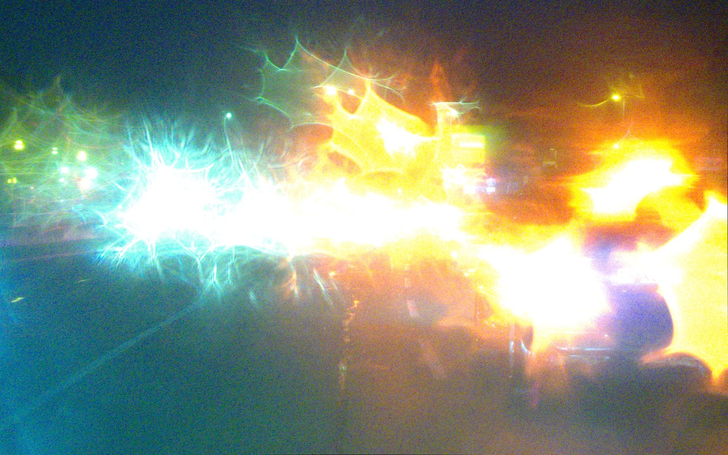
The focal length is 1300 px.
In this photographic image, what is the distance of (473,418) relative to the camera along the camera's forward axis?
9.20 meters

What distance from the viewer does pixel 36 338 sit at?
14.4 metres

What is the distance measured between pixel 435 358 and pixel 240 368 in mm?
1995

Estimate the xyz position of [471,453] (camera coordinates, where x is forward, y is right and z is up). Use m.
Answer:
(7.82, 0.66, -1.38)

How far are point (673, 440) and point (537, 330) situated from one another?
1188mm

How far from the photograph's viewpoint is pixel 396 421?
904cm

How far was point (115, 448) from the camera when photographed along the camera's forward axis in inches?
311

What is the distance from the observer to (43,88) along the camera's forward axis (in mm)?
58597

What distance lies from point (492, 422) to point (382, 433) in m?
0.86

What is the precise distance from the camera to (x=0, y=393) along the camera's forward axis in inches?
397

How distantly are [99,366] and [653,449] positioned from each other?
17.2 feet

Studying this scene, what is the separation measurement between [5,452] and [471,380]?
14.7 ft

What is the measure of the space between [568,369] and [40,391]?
4122 millimetres

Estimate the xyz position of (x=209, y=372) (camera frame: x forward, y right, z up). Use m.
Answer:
(11.23, -1.32, -1.29)

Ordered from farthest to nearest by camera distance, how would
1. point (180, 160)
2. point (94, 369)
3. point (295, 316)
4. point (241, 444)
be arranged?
point (180, 160)
point (295, 316)
point (94, 369)
point (241, 444)

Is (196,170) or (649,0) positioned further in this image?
(196,170)

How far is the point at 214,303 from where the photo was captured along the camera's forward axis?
19264 millimetres

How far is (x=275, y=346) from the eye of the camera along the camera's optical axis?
13387 millimetres

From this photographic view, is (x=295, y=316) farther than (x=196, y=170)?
No

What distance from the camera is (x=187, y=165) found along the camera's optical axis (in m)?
53.0

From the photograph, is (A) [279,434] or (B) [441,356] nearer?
(A) [279,434]

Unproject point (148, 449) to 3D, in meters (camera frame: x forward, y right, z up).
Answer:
(7.91, -1.30, -1.37)

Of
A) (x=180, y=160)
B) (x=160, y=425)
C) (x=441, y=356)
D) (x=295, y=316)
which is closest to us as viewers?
(x=160, y=425)
